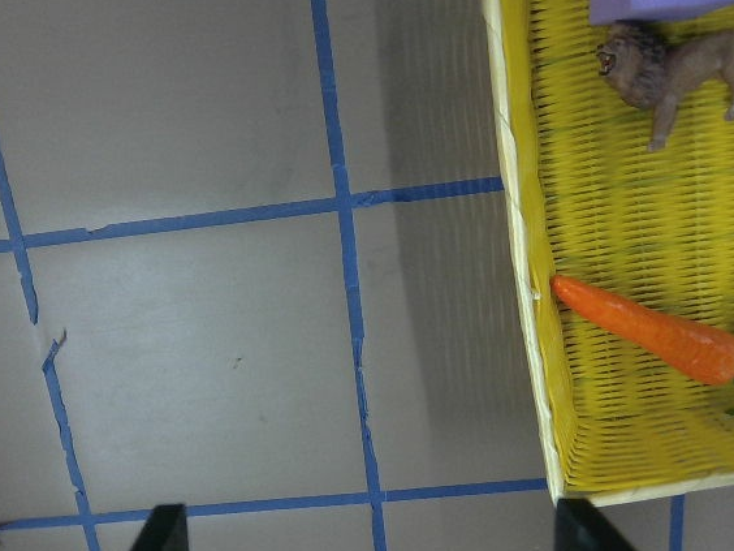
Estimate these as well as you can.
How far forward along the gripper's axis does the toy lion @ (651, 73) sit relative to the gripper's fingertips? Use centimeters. 21.7 cm.
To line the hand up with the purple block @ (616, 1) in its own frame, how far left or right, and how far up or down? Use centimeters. Right: 15.2 cm; up: 20.5 cm.
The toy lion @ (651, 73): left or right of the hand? Right.
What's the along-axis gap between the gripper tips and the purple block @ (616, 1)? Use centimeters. 20.3 cm.
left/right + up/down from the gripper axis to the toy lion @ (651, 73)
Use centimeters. Right: 18.1 cm; up: 16.9 cm.
